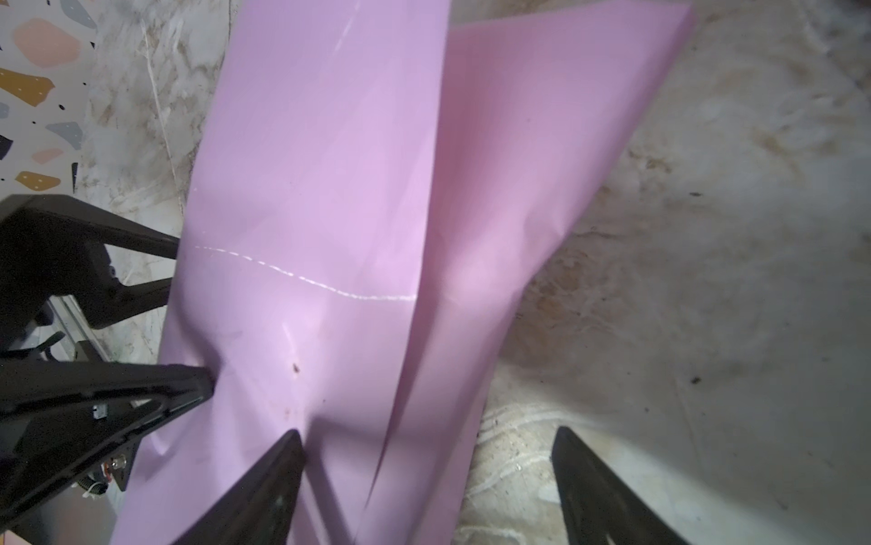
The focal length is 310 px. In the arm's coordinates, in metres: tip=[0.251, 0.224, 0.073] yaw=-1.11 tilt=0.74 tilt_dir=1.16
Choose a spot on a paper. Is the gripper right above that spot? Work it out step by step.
Paper: pixel (319, 199)
Going straight down, the gripper lands at: (425, 444)
Offset right in the picture ≈ -0.014 m
Offset up in the picture ≈ 0.066 m
Picture right, in the arm's axes = (cos(yaw), sin(yaw)) = (cos(-1.11), sin(-1.11)) = (0.445, -0.896)
Picture up, in the arm's axes = (-sin(yaw), cos(yaw)) = (0.896, 0.445)
Move = offset right × picture right + offset up × picture up = -0.014 × (0.445, -0.896) + 0.066 × (0.896, 0.445) = (0.053, 0.042) m
Goal = tip + move = (0.251, 0.224) + (0.053, 0.042) = (0.304, 0.266) m
Length of the move = √(0.053² + 0.042²) = 0.068 m
Lined up (within 0.02 m)? 0.068 ≥ 0.02, so no
